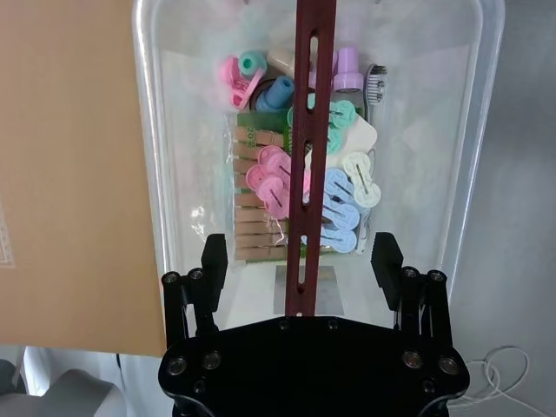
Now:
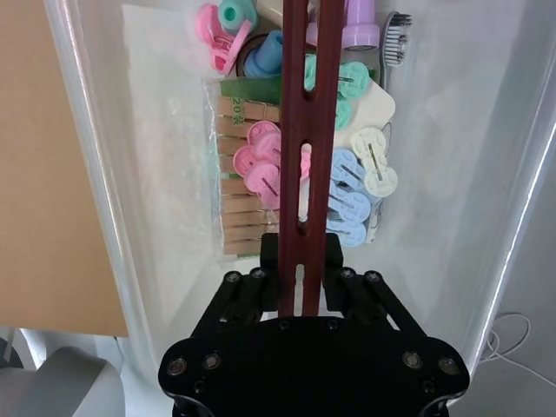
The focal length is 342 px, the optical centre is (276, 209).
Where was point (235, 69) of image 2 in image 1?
[249, 105]
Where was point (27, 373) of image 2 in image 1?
[32, 397]
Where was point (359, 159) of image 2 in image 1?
[349, 177]
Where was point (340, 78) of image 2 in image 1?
[333, 112]
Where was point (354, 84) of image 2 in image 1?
[343, 117]
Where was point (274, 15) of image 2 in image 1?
[281, 64]
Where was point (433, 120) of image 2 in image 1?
[409, 147]
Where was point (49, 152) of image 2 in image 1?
[84, 176]
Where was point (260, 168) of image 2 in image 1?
[268, 180]
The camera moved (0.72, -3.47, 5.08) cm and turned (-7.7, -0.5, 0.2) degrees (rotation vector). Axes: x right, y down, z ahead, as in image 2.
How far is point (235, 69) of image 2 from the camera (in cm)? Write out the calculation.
Match in image 1: (249, 105)
Lens distortion: small
With the camera's turn undone = (249, 105) rotated by (7.7, 0.5, -0.2) degrees = (250, 53)
Parallax in y = 53 - 69 = -16 px
Pixels from centre = 53 - 209 = -156 px
Depth = (focal length * move down - pixels from centre * move ahead) / parallax = (342 * (-3.47) - (-156) * 5.08) / (-16) = (-1186.74 - (-792.48)) / (-16) = -394.26 / (-16) = 24.6 cm
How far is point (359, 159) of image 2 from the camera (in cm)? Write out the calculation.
Match in image 1: (349, 177)
Lens distortion: small
With the camera's turn undone = (349, 177) rotated by (7.7, 0.5, -0.2) degrees = (354, 129)
Parallax in y = 129 - 159 = -30 px
Pixels from centre = 129 - 209 = -80 px
Depth = (focal length * move down - pixels from centre * move ahead) / parallax = (342 * (-3.47) - (-80) * 5.08) / (-30) = (-1186.74 - (-406.4)) / (-30) = -780.34 / (-30) = 26.0 cm
